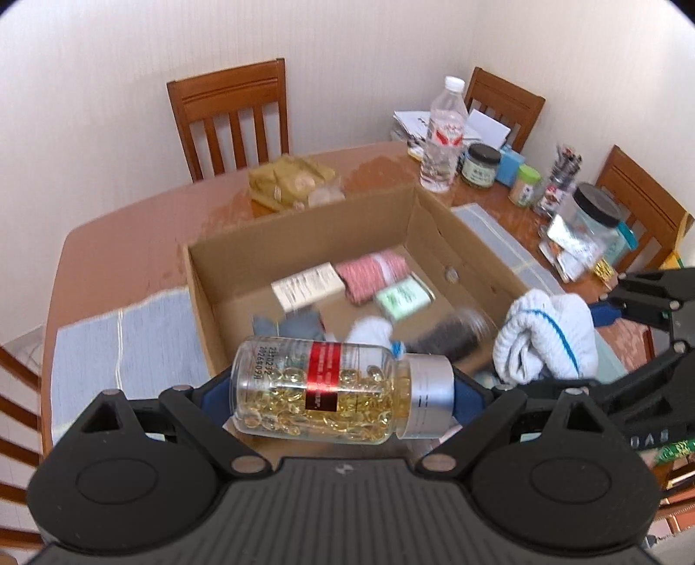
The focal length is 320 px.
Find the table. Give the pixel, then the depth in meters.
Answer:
(122,244), 0.412 meters

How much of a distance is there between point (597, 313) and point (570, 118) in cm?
107.3

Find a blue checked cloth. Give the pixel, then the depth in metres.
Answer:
(122, 348), 0.302 metres

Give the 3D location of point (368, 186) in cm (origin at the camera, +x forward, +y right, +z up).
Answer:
(54.0, 4.2, 18.4)

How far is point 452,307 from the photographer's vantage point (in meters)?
0.37

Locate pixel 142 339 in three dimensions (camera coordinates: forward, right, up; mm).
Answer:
(311, -228, -53)

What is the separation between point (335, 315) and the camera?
359mm

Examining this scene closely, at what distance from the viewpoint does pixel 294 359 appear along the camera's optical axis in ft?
0.39

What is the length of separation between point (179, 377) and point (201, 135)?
822mm

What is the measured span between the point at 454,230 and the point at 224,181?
40.7 centimetres

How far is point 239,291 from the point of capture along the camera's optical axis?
350 millimetres

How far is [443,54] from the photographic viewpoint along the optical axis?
1.00m

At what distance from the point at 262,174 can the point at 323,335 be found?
277 millimetres

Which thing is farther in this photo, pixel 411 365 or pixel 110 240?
pixel 110 240

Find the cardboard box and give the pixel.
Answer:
(204, 304)

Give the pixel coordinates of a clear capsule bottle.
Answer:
(322, 387)

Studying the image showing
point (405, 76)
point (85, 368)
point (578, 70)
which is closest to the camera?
point (85, 368)

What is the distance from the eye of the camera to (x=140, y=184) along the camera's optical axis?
2.814 feet

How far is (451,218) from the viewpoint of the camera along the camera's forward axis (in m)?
0.33

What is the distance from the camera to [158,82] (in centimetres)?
66.5

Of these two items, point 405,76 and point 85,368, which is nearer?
point 85,368
